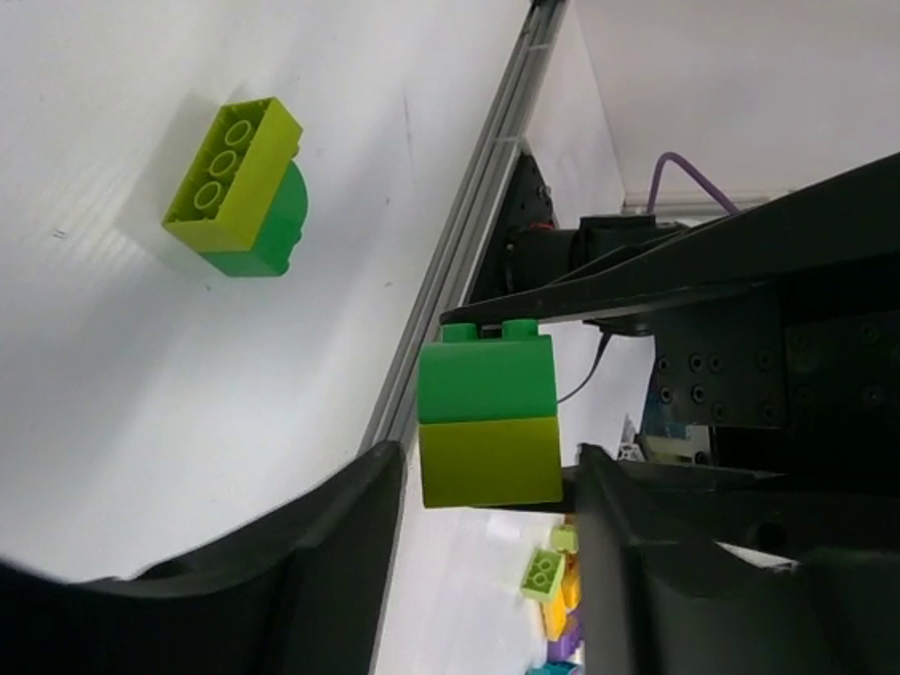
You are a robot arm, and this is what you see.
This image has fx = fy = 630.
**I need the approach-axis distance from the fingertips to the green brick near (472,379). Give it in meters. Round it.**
0.01m

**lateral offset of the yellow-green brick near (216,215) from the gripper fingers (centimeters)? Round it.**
left by 11cm

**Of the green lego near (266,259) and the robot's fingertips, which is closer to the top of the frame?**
the green lego near (266,259)

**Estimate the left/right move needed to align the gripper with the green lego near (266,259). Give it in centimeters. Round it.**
left by 9cm

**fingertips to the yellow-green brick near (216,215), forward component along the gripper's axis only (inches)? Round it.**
5in

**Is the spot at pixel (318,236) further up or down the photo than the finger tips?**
up

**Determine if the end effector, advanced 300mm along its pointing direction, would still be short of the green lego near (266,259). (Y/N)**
N

